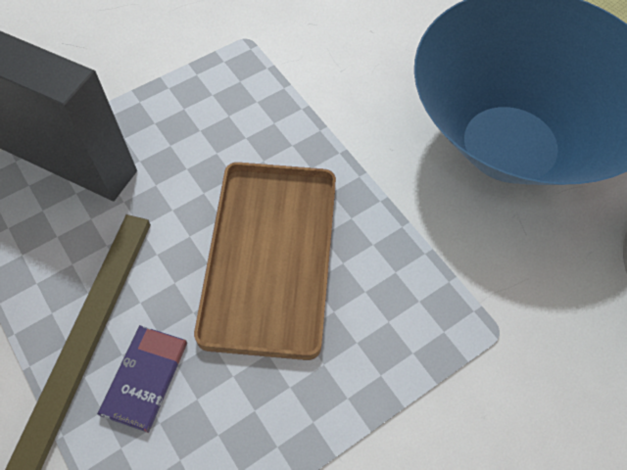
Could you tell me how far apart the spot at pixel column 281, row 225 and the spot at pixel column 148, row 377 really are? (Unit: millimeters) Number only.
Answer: 125
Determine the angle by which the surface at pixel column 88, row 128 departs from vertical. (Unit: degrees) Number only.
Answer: 0
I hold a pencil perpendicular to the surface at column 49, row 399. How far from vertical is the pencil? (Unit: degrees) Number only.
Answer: 0
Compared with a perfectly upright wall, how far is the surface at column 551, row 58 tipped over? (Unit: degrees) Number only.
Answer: 34
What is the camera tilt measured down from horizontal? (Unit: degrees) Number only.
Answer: 62
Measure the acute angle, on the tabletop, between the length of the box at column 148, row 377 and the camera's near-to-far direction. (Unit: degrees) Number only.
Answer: 17
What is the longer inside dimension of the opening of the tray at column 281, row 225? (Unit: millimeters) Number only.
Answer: 125
